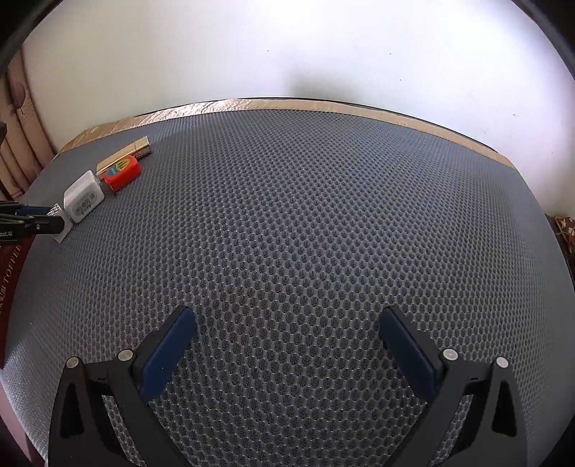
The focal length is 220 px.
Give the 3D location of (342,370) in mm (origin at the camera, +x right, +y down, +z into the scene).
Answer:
(31, 69, 106)

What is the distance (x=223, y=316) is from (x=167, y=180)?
6.26 inches

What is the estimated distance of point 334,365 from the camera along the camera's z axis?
0.108 m

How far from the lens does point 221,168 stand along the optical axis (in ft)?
0.684

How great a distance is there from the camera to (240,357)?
0.111 m

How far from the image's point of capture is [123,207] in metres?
0.182

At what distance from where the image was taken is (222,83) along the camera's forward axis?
34.4cm

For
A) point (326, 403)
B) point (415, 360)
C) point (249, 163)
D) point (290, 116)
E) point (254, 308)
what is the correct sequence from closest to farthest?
point (415, 360) < point (326, 403) < point (254, 308) < point (249, 163) < point (290, 116)

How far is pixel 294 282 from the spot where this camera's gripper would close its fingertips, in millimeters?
16

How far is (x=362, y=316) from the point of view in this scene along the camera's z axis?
12.5 cm

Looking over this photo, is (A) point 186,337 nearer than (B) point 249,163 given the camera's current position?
Yes

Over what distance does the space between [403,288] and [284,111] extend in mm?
292

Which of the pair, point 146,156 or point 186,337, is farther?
point 146,156

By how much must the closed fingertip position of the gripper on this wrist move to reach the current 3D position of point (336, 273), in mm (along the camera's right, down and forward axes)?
(32, -18, 15)

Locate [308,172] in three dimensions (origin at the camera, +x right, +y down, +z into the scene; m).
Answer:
(0.020, -0.067, 0.202)

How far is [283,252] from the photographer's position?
151 millimetres

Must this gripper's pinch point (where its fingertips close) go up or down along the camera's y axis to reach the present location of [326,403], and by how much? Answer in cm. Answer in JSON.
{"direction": "down", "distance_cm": 4.8}

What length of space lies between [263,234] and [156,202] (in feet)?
0.380

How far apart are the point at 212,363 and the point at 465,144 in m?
0.478

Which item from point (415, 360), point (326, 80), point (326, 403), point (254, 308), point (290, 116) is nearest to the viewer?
point (415, 360)

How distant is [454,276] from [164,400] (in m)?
0.218

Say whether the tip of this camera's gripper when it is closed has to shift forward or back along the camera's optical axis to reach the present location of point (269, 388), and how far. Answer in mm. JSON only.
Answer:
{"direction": "back", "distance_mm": 28}

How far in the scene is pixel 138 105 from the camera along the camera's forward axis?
370mm

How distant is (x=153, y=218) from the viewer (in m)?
0.171

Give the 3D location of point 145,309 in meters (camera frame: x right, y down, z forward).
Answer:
(-0.096, 0.044, 0.125)

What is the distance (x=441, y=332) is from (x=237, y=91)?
1.572ft

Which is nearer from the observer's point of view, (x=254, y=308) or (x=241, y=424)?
(x=241, y=424)
